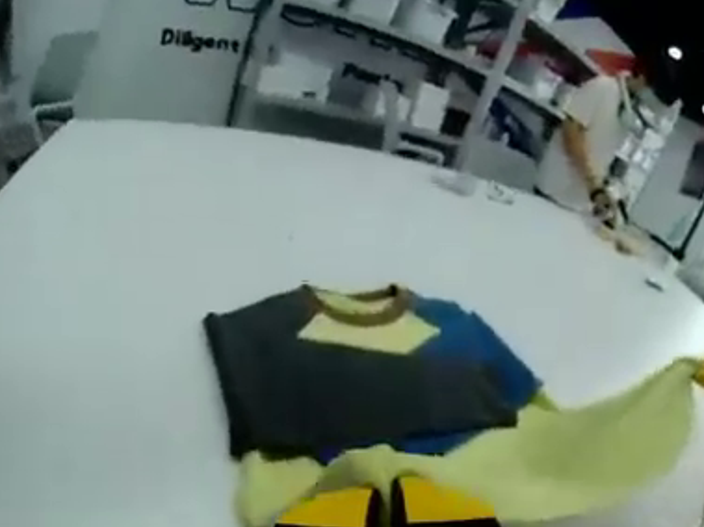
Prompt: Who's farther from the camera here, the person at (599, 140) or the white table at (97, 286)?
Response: the person

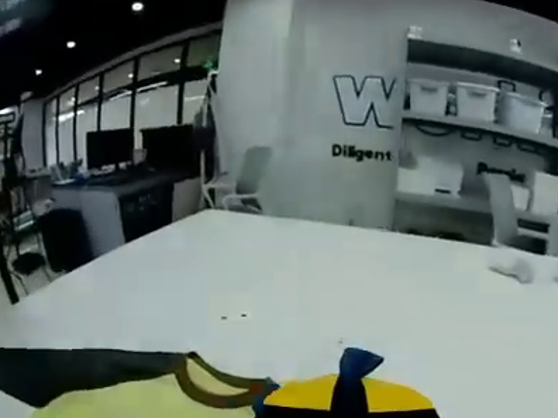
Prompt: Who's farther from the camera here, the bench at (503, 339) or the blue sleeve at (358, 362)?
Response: the bench

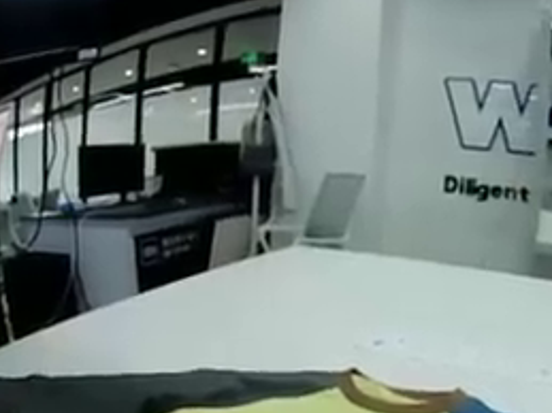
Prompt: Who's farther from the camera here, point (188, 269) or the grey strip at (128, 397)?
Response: point (188, 269)

